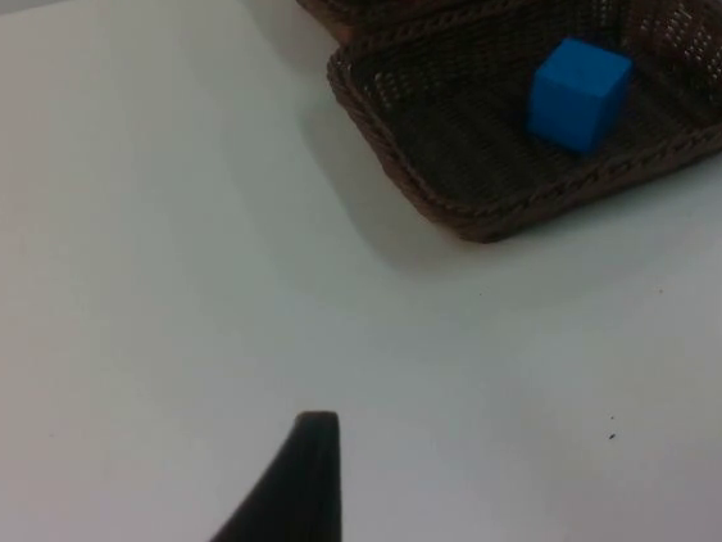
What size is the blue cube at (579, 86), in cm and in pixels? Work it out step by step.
True span: about 6.9 cm
Edge pixels: (559, 144), (594, 47)
Apparent span = sqrt((594 - 559)^2 + (144 - 47)^2) = 103 px
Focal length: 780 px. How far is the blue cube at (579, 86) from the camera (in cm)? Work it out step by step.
Distance = focal length * true span / apparent span = 780 * 6.9 / 103 = 52.3 cm
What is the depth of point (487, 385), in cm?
45.1
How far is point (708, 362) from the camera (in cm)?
45.7
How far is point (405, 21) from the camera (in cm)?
57.3
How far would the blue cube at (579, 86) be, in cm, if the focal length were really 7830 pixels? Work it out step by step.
Distance = focal length * true span / apparent span = 7830 * 6.9 / 103 = 524.5 cm
